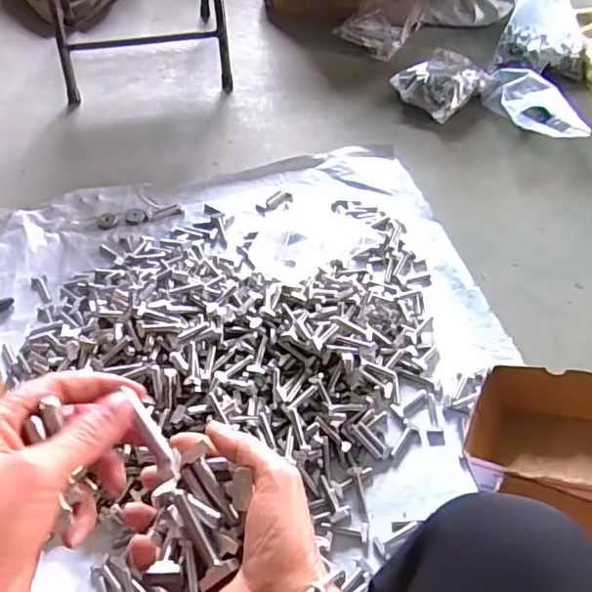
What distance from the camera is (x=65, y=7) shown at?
4.244 ft

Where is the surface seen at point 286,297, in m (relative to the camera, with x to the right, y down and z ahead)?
(-0.013, 0.002, 0.803)

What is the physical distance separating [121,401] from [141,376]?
42.3cm

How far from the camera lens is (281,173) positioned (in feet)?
3.368

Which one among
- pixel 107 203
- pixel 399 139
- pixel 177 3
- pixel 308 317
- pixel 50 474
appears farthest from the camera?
pixel 177 3

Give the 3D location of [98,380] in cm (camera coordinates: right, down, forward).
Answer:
(-10.0, 4.3, 29.3)

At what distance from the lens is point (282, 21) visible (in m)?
1.371

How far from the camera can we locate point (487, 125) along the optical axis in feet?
3.723

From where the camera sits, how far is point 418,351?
0.802 meters

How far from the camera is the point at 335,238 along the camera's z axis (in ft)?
3.024

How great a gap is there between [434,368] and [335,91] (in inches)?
26.80

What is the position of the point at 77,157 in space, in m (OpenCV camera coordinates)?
(-0.400, -0.253, 1.061)

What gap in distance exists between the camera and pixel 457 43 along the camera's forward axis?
134.8 cm

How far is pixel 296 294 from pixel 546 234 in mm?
452

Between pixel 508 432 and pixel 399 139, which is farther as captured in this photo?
pixel 399 139

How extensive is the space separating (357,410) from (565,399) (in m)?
0.243

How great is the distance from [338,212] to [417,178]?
0.640ft

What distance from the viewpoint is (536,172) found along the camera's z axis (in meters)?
1.063

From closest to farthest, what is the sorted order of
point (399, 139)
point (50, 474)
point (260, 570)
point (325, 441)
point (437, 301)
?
point (50, 474)
point (260, 570)
point (325, 441)
point (437, 301)
point (399, 139)

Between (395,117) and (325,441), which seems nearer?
(325,441)

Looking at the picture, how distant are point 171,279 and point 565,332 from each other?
0.559 metres

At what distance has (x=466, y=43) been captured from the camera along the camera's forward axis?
134.2 cm

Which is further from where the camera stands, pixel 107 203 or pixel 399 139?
pixel 399 139
